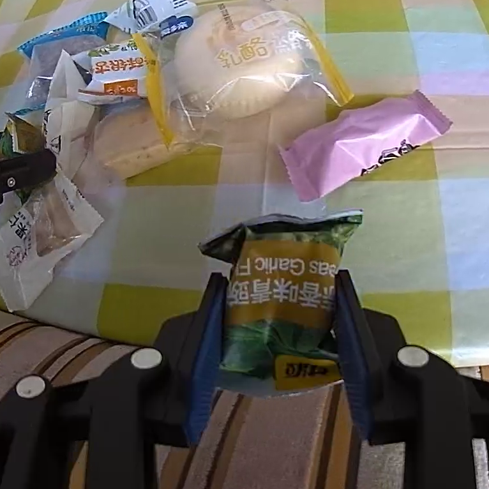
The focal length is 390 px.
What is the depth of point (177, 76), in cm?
18.4
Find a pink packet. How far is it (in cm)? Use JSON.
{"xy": [352, 146], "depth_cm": 17.8}
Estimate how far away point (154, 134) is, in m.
0.20
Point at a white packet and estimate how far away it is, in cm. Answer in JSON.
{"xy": [57, 221], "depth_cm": 18.9}
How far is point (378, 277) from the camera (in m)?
0.17
